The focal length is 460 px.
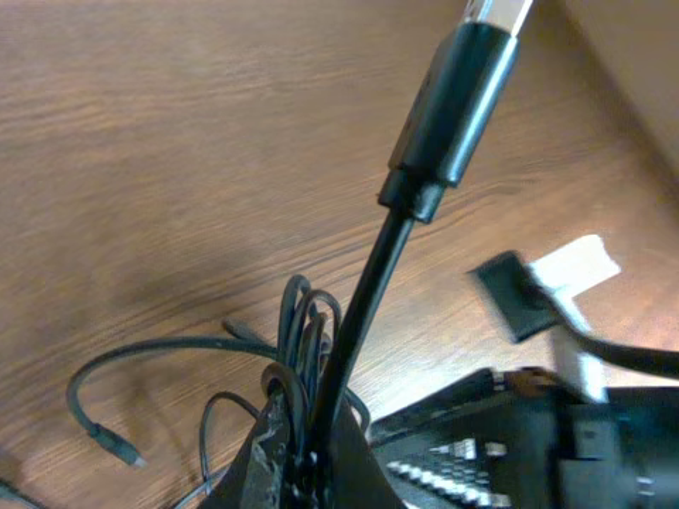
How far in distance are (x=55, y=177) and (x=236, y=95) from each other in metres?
0.16

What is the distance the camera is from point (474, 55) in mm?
79

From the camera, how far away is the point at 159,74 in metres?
0.34

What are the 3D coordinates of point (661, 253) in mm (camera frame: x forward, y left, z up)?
(639, -436, 1)

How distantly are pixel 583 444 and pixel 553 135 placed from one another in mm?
522

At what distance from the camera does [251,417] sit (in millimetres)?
287

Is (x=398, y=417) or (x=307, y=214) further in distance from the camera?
(x=307, y=214)

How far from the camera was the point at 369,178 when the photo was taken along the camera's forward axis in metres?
0.41

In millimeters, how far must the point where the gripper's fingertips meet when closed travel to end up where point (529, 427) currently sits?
129

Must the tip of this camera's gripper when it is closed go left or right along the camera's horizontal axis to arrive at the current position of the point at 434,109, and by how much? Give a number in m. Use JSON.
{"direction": "right", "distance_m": 0.022}

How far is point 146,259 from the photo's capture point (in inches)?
11.41

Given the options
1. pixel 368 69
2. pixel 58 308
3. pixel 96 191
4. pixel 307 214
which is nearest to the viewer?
pixel 58 308

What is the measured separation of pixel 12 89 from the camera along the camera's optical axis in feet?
0.94

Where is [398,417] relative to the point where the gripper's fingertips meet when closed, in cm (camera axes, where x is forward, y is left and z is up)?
(16.0, -3.8, -5.7)

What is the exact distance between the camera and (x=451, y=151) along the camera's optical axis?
0.08 meters

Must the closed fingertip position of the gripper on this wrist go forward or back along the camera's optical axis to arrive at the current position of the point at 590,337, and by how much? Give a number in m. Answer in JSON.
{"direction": "forward", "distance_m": 0.106}

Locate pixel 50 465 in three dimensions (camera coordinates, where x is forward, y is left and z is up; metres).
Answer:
(0.227, 0.149, -0.109)

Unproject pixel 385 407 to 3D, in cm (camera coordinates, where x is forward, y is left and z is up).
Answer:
(33.8, -3.3, -11.2)

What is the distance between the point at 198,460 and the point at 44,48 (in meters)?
0.29

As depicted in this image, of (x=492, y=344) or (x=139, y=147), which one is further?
(x=492, y=344)

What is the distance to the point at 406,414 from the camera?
254 mm

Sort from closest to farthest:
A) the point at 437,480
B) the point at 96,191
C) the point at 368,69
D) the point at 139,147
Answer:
the point at 437,480, the point at 96,191, the point at 139,147, the point at 368,69

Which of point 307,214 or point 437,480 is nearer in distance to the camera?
point 437,480

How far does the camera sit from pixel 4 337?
9.32 inches

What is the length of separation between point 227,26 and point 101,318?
0.909 feet

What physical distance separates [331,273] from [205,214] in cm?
10.5

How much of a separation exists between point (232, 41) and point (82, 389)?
0.30 meters
